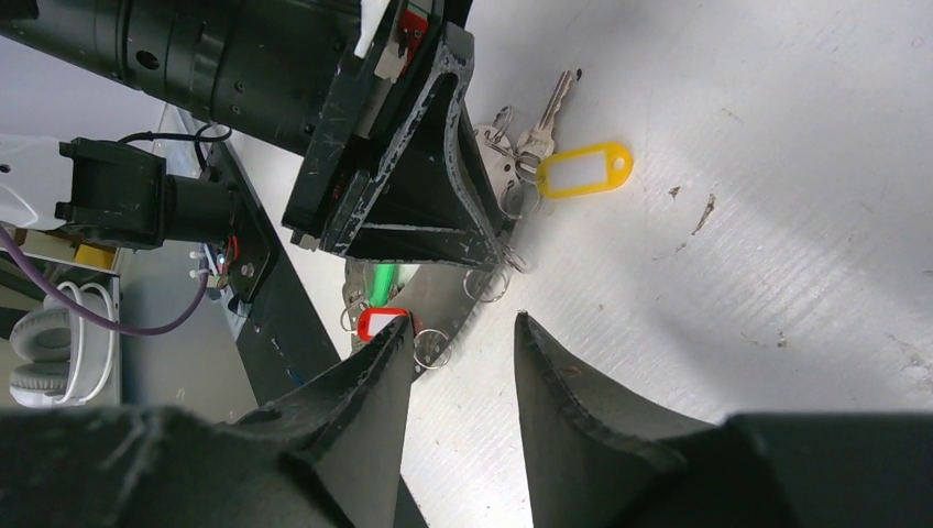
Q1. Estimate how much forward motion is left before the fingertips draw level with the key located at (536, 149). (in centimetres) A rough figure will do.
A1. 12

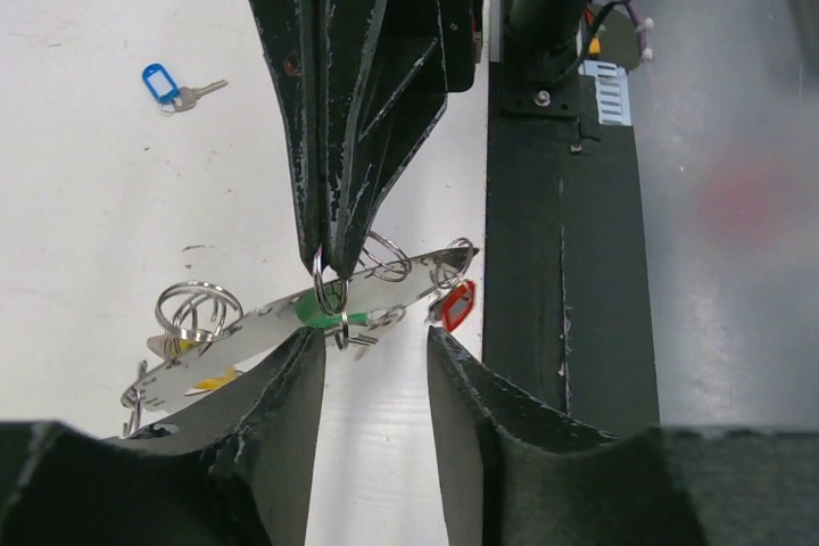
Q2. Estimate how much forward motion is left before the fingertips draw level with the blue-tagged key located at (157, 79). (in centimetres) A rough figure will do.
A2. 34

